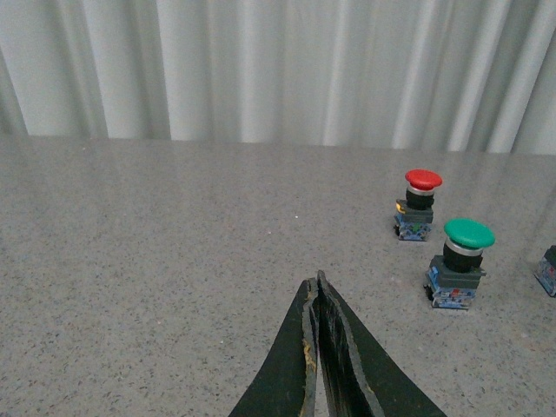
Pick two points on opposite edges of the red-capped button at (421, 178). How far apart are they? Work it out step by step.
Actual size ~ 3.6 cm
Opposite edges: (405, 173), (438, 184)
Size in pixels = sqrt((438 - 405)**2 + (184 - 173)**2) = 35 px
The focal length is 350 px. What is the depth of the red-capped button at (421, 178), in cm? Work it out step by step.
Distance = focal length * actual size / size in pixels = 350 * 3.6 / 35 = 36.0 cm
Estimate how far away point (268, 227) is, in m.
0.419
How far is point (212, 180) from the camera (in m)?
0.538
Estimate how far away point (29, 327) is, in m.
0.276
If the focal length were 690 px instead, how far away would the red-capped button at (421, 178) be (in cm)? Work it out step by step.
Distance = focal length * actual size / size in pixels = 690 * 3.6 / 35 = 71.0 cm
